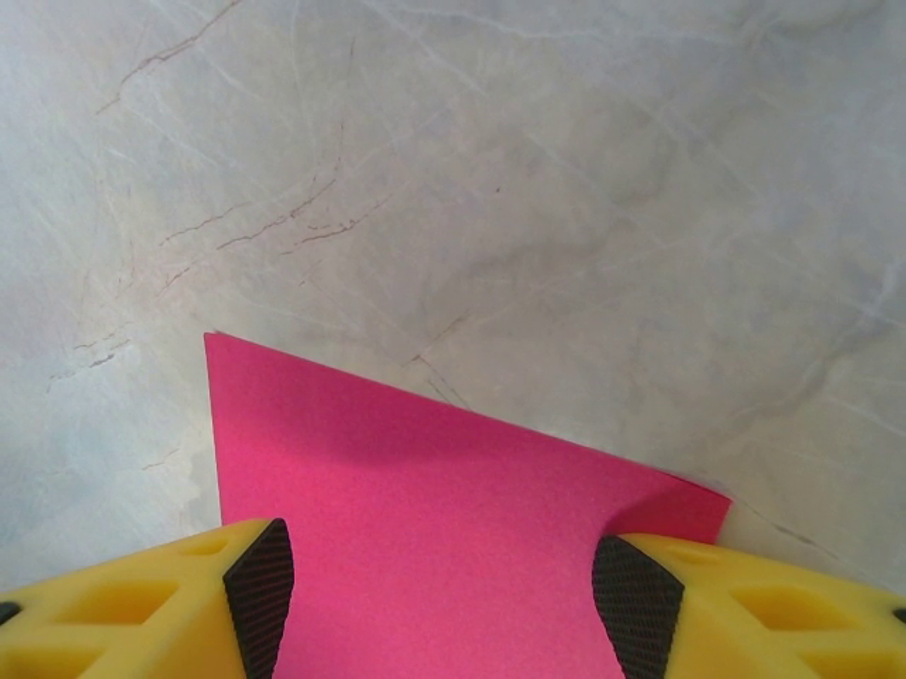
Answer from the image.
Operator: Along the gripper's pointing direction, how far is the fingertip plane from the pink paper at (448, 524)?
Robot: 0.7 cm
